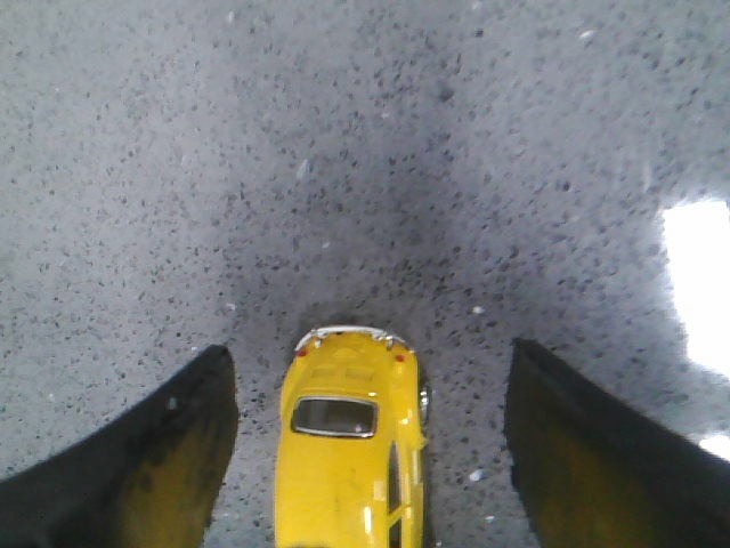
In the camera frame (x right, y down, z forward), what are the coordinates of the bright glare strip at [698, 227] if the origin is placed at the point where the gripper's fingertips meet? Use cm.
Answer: [9.2, -3.9, 3.9]
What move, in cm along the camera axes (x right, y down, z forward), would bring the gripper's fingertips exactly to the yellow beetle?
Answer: [-0.3, 0.6, 4.2]
